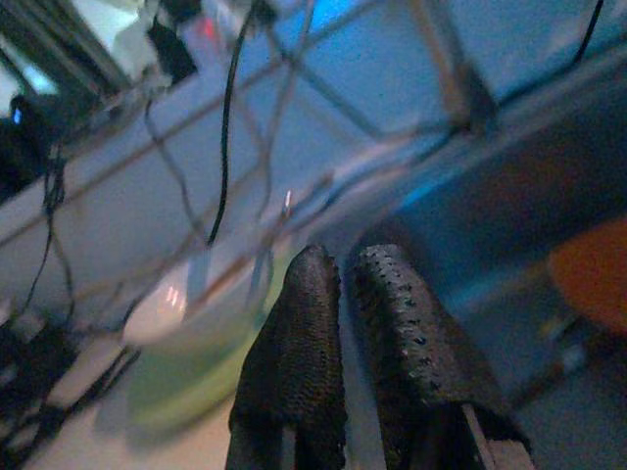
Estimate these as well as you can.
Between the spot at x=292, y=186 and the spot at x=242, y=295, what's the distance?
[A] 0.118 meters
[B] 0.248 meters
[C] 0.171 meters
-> [B] 0.248 meters
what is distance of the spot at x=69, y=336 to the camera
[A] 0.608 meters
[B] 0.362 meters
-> [A] 0.608 meters
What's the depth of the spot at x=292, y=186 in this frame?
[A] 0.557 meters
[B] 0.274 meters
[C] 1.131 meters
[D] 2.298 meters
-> [A] 0.557 meters
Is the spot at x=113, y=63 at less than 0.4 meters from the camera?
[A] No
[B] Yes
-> [A] No
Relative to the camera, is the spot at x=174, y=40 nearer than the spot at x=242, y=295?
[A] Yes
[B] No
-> [B] No
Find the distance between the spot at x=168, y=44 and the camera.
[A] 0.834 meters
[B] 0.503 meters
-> [B] 0.503 meters
